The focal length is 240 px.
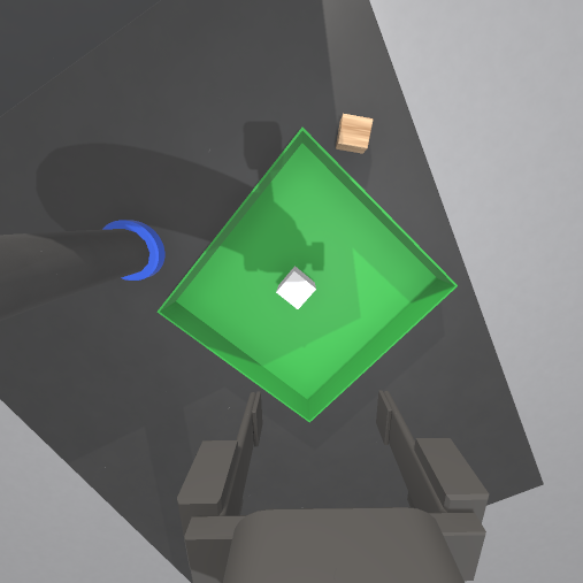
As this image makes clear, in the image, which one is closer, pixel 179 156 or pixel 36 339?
pixel 179 156

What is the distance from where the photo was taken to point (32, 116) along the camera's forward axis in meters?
0.343

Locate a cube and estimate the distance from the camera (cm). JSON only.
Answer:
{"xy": [296, 288], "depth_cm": 35.0}

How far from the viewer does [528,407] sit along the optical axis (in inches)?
59.83

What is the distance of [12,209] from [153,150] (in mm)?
235

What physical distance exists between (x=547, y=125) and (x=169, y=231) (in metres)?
1.732

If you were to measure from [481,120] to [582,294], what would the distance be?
1154 mm

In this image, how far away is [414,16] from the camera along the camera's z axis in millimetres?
995

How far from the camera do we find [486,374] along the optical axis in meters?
0.428

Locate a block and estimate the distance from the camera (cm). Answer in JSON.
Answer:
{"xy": [353, 133], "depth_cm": 30.7}

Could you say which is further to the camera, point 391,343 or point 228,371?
point 228,371

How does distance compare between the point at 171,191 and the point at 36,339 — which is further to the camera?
the point at 36,339

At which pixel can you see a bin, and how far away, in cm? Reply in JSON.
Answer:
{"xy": [329, 252], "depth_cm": 37.4}

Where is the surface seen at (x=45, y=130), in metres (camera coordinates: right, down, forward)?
(-0.337, -0.222, 0.347)

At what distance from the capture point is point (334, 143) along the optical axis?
0.335 meters

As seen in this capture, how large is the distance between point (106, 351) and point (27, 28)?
1.587ft

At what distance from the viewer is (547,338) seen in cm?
138.1

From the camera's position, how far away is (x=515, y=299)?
132.2 centimetres

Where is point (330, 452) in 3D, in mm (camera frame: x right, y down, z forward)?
(81, 324, 489)

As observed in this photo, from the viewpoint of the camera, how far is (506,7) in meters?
0.969
